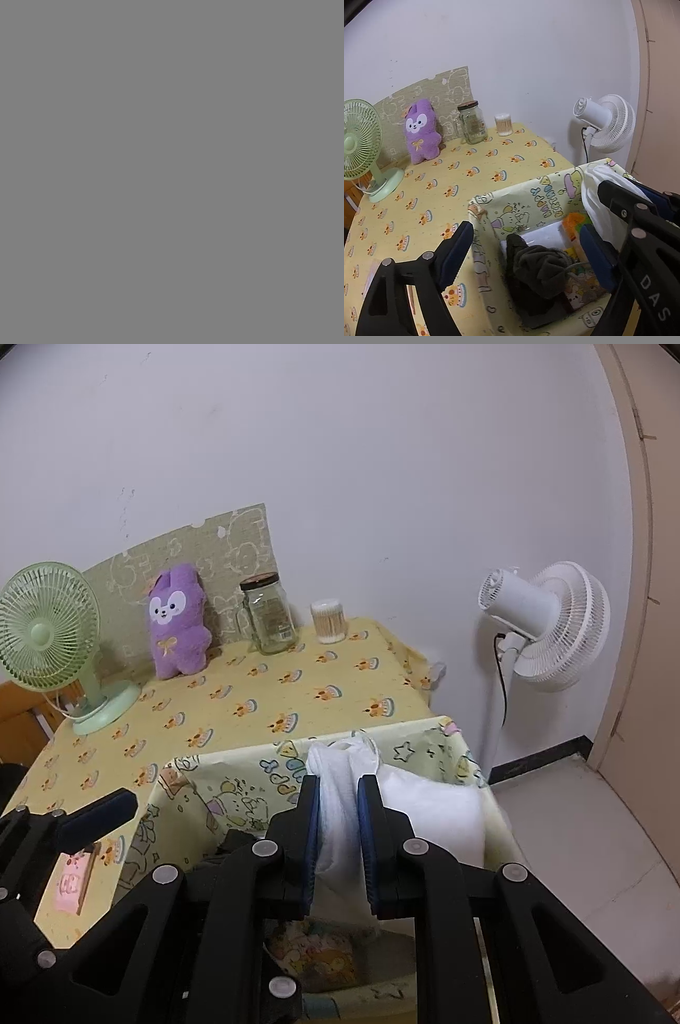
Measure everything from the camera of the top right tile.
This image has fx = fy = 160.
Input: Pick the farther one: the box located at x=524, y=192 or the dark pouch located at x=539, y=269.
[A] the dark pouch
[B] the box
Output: B
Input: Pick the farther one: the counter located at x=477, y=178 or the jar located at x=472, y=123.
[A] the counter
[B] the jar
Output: B
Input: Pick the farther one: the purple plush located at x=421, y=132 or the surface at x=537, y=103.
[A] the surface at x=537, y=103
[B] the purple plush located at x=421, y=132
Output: A
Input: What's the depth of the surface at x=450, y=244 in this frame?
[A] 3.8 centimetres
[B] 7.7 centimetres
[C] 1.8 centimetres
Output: B
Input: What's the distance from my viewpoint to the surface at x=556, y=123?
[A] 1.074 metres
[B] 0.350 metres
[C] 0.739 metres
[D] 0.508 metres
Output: C
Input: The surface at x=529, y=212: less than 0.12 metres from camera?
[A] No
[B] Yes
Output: A
